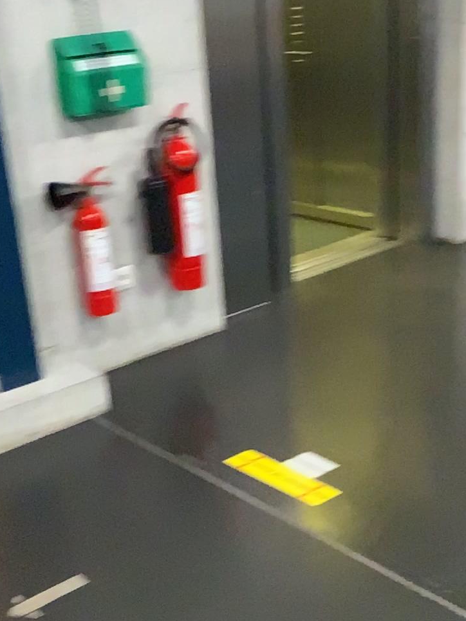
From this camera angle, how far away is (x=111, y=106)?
3.69m

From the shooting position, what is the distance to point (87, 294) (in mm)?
3832

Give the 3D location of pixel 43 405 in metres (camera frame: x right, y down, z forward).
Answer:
(-0.63, 0.32, 3.42)

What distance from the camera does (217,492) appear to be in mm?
2946

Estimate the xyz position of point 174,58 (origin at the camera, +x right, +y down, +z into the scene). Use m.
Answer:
(-0.22, -0.94, 3.88)

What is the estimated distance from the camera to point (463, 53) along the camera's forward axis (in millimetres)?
4932

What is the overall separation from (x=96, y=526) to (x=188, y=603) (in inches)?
18.6

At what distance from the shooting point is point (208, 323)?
424 cm

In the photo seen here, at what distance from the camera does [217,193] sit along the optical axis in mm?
4226

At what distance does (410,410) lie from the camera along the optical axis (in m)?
3.37

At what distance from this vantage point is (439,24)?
4.85 metres

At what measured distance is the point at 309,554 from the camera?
8.56 ft

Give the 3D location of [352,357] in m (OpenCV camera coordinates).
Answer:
(0.45, 0.18, 3.84)
